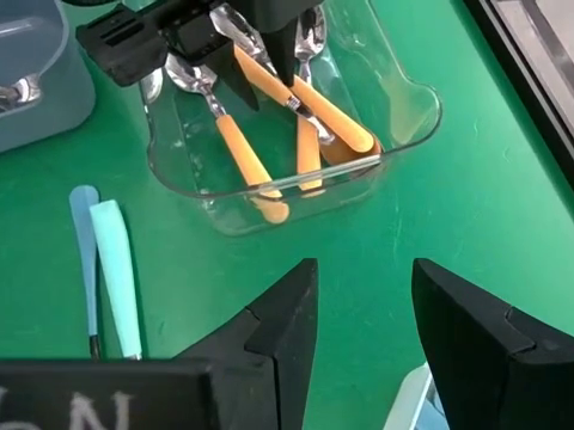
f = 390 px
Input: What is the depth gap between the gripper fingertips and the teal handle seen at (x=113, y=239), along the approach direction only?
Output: 15.0 cm along the approach axis.
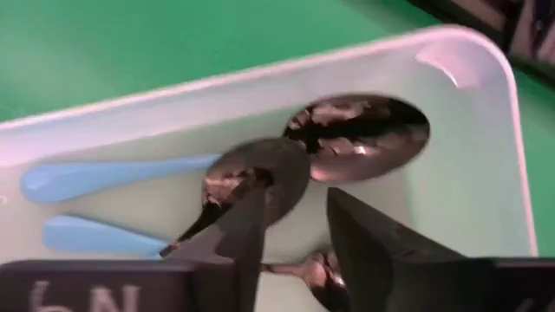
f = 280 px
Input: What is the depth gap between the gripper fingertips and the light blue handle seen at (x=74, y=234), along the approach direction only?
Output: 3.7 cm along the approach axis.
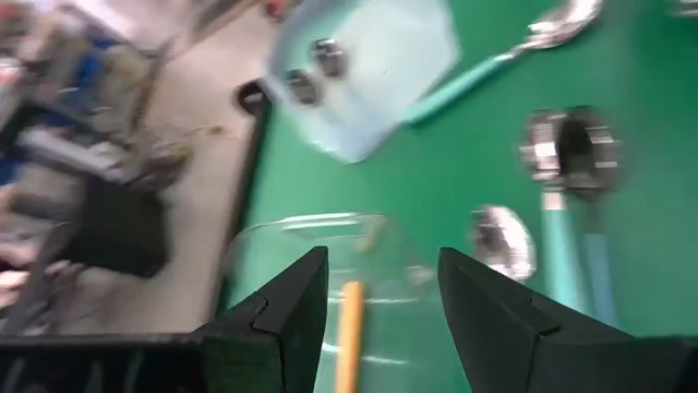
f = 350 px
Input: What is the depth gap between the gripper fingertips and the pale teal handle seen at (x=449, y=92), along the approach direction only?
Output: 26.7 cm along the approach axis.
